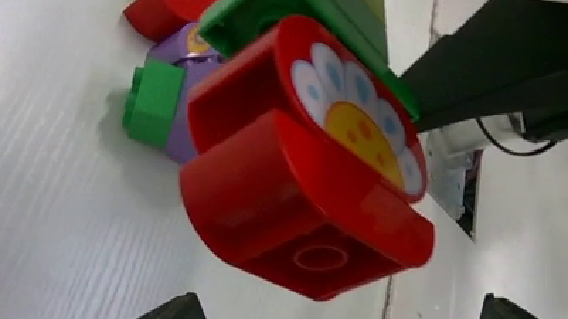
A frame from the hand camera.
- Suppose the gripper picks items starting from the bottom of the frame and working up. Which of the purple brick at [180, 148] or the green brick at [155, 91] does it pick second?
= the green brick
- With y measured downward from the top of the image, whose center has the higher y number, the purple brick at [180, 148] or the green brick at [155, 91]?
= the purple brick
